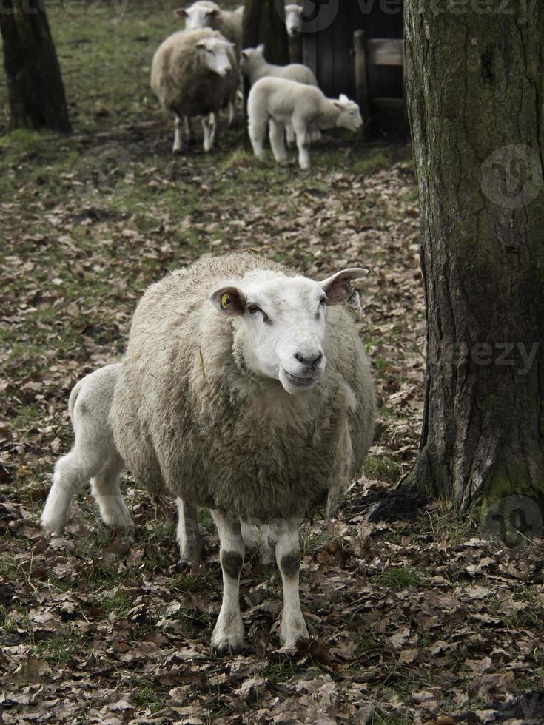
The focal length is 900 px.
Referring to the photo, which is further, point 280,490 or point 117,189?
point 117,189

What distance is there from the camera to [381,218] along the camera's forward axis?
35.5ft

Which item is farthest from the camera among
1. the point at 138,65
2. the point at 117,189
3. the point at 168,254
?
the point at 138,65

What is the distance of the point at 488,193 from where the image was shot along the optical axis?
459cm

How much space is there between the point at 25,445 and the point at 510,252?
3.84m

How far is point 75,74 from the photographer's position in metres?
18.9

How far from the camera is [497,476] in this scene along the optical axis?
4.94 meters

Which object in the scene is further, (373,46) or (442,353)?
(373,46)

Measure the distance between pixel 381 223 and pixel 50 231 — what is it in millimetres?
4123

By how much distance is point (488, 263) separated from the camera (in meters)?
4.66

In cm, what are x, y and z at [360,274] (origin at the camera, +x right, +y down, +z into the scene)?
(41, -41, 417)

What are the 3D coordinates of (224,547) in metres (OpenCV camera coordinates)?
(-0.24, 0.95, 4.61)

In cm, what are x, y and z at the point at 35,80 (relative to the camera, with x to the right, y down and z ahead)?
(-382, -457, 1455)

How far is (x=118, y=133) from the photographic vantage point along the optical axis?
15.3m

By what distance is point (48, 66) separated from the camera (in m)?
14.5

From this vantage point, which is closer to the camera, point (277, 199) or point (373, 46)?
point (277, 199)

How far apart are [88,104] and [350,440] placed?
46.3 feet

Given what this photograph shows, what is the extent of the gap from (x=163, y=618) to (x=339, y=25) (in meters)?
12.7

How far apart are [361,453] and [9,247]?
7314 millimetres

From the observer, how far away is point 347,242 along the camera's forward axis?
10.2 m

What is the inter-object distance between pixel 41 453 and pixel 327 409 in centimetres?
306

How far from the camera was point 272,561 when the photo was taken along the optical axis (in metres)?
5.23

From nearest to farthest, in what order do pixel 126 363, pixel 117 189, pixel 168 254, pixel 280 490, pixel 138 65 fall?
pixel 280 490, pixel 126 363, pixel 168 254, pixel 117 189, pixel 138 65
